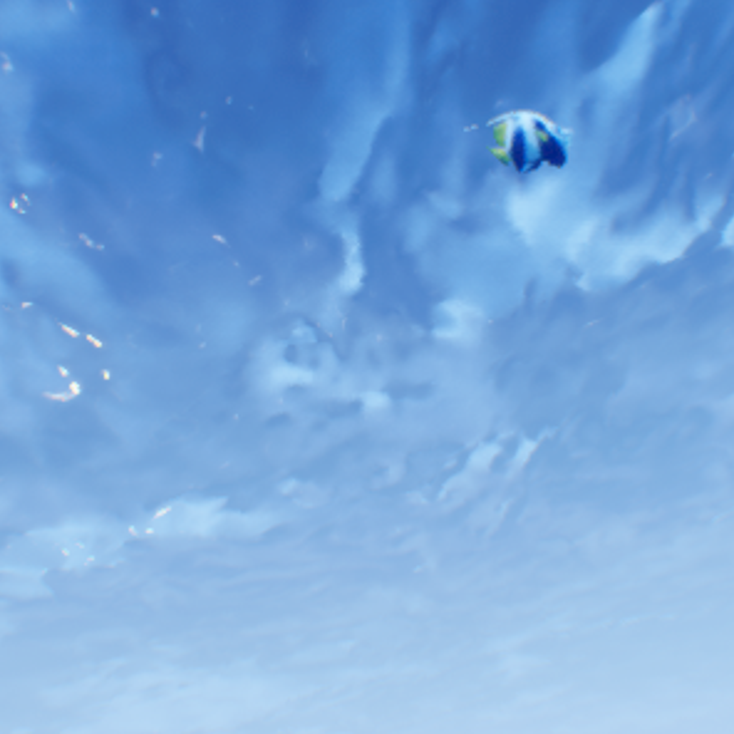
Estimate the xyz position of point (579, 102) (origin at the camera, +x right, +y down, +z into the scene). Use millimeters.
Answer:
(2959, -3716, 10686)

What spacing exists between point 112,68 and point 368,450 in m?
11.4

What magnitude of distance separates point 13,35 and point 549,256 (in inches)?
352

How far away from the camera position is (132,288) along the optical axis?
41.4ft

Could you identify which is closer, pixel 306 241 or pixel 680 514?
pixel 306 241

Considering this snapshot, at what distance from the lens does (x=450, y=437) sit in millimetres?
18717

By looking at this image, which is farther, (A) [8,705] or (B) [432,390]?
(A) [8,705]

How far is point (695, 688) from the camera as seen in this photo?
50581 mm

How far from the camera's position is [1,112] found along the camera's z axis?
9.41m

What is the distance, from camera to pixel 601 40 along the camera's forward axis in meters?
9.84

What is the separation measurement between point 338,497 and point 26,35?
46.6ft

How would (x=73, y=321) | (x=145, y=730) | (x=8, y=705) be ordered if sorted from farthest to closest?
(x=145, y=730), (x=8, y=705), (x=73, y=321)

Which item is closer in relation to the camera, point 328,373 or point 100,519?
point 328,373

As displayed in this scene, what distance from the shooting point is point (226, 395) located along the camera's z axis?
15759 millimetres

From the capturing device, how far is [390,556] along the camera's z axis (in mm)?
24631

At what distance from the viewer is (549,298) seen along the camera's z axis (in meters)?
14.6

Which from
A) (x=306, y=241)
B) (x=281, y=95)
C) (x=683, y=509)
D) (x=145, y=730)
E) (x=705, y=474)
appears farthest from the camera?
(x=145, y=730)

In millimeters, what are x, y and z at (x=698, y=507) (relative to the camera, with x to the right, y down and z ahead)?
(9920, 3980, 24994)

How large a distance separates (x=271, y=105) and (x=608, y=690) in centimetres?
4499

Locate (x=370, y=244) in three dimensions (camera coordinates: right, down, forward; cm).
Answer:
(6, -203, 1258)

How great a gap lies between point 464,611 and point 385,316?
19003 mm

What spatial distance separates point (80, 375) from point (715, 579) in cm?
2634

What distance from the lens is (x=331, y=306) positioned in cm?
1381
